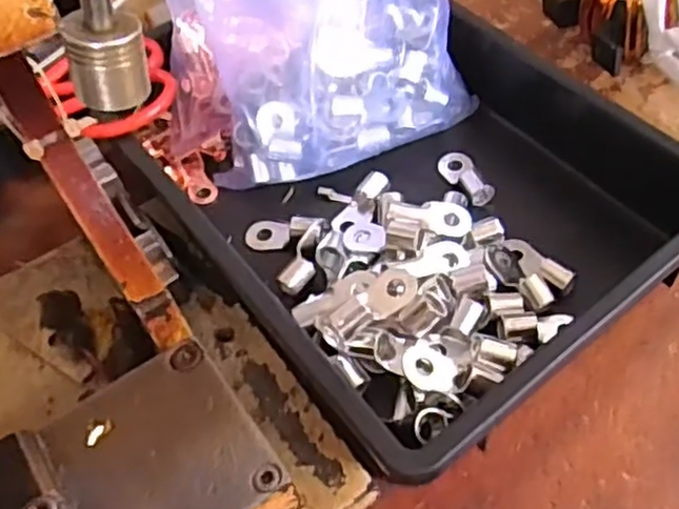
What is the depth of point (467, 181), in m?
0.468
